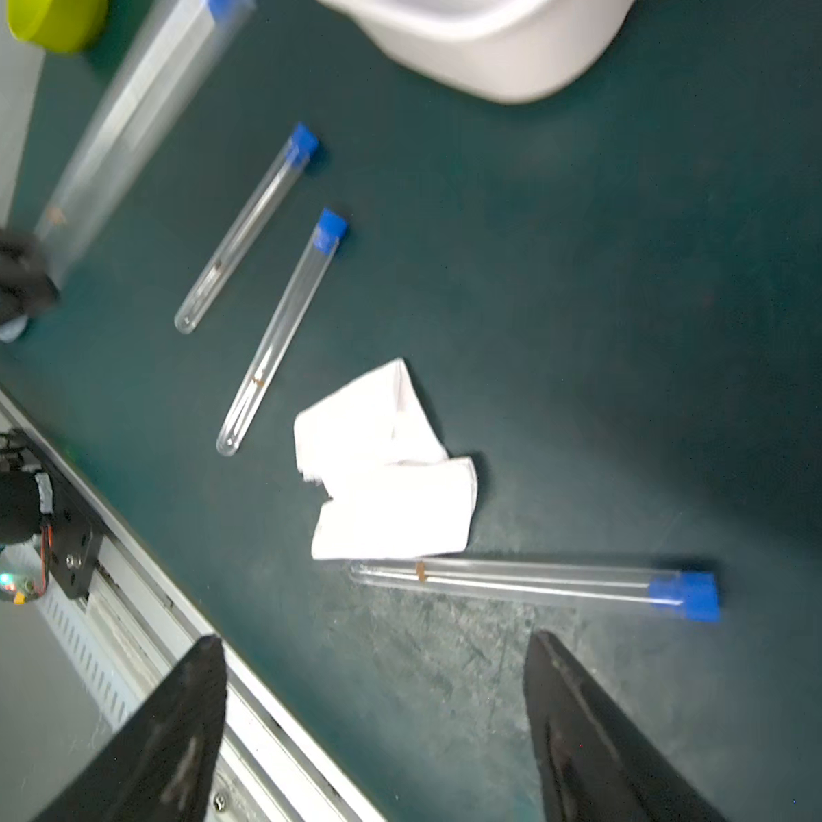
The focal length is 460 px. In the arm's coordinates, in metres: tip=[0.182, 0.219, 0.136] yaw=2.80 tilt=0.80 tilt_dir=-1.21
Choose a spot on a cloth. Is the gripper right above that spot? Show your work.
Cloth: pixel (392, 490)
Spot straight below the gripper: (534, 556)
Gap right in the image ≈ -0.071 m
Gap up in the image ≈ 0.025 m
Image right, in the arm's axes = (cos(yaw), sin(yaw)) = (cos(2.80), sin(2.80)) = (-0.942, 0.335)
Image up, in the arm's axes = (-sin(yaw), cos(yaw)) = (-0.335, -0.942)
Move = gap right · image right + gap up · image up = -0.071 · (-0.942, 0.335) + 0.025 · (-0.335, -0.942) = (0.059, -0.047) m
Goal = tip + move = (0.182, 0.219) + (0.059, -0.047) = (0.241, 0.172) m
Distance to move = √(0.059² + (-0.047)²) = 0.075 m
Lined up (within 0.02 m)? 0.075 ≥ 0.02, so no
